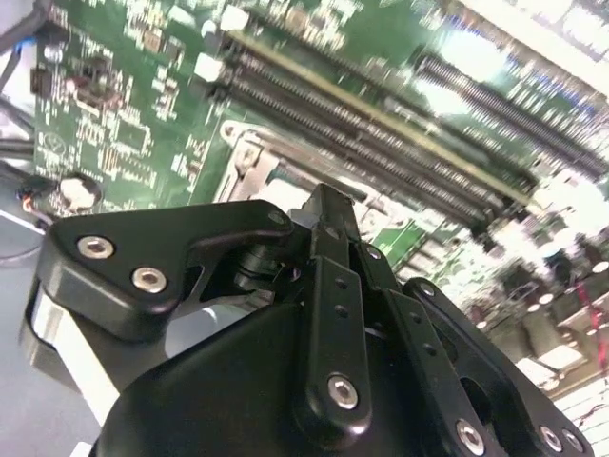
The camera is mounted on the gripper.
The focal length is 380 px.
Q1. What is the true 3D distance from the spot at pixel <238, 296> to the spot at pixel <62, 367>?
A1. 0.044 m

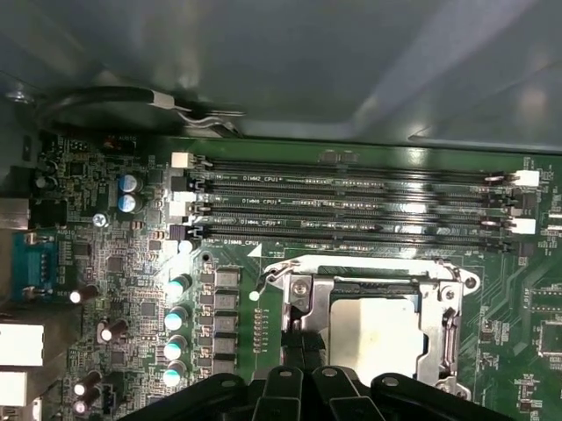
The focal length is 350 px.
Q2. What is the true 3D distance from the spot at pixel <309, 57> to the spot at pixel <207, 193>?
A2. 0.089 m

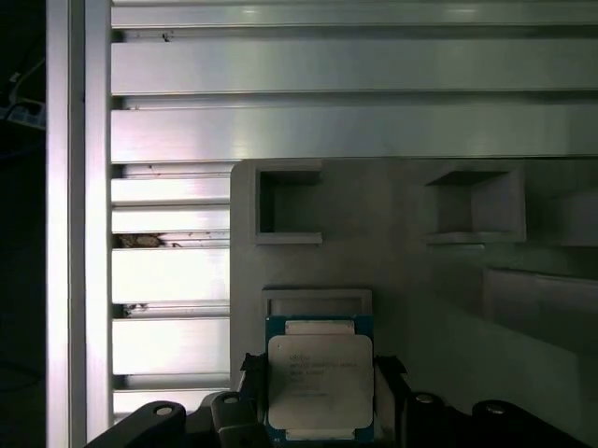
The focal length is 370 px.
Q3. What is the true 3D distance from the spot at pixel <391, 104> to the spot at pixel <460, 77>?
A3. 0.043 m

